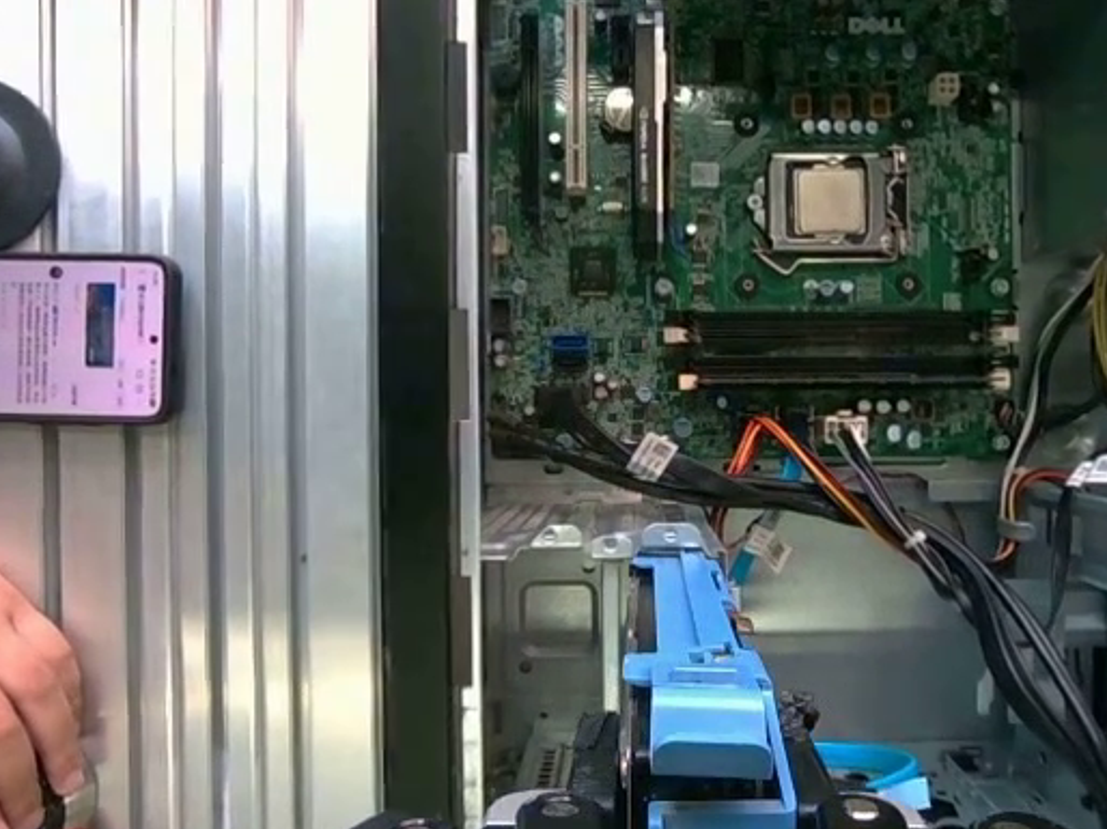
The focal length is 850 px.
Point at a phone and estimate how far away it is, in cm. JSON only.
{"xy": [65, 339], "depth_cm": 39.3}
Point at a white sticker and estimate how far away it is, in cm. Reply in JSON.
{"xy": [657, 448], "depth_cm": 32.1}
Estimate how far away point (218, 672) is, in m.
0.410
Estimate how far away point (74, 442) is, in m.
0.407
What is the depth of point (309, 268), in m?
0.407
